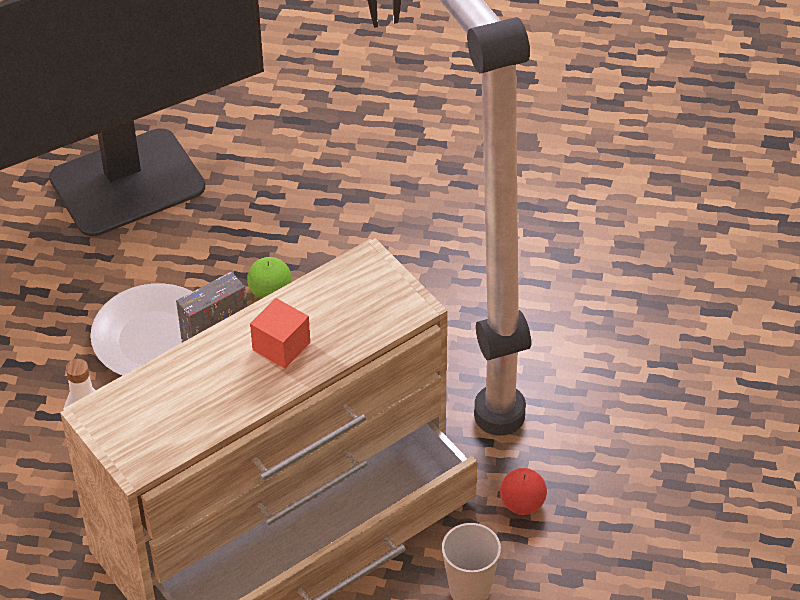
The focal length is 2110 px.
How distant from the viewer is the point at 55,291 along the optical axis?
3282 mm

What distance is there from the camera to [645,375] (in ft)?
10.383

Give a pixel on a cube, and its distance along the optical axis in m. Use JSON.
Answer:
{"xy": [280, 333], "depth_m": 2.736}

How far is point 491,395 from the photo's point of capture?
3.051m

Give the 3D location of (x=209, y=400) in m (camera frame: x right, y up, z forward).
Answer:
(-0.247, -0.130, 2.734)

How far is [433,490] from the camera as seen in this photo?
114.77 inches

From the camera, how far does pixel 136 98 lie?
3.304 m

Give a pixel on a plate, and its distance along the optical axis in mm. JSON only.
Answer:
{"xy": [137, 326], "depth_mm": 3230}

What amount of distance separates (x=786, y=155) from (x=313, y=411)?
3.594 ft

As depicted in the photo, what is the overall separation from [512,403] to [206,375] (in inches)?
20.54

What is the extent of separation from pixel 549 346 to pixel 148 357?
609 mm

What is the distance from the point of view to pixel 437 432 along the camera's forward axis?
2993mm

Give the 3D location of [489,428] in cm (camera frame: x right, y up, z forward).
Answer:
(13.1, -18.8, 308.2)

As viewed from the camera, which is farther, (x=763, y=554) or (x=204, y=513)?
(x=763, y=554)

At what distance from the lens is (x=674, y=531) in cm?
298.2

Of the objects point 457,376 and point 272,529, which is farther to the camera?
point 457,376

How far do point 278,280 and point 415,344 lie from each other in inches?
18.49

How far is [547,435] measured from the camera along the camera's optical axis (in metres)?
3.093

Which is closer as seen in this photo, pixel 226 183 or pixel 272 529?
pixel 272 529
